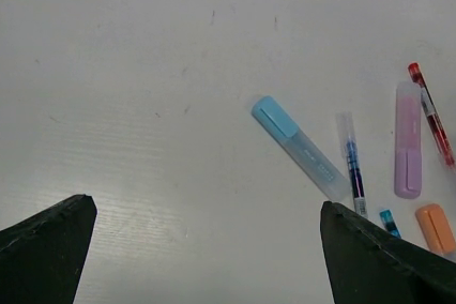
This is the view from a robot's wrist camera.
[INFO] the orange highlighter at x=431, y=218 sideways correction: Right 20 cm
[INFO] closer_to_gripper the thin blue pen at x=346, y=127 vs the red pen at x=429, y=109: The thin blue pen
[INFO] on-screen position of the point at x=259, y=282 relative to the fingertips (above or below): Below
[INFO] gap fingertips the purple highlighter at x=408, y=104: 34 cm
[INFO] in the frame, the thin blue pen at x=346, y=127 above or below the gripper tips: Above
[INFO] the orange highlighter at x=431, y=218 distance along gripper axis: 13 cm
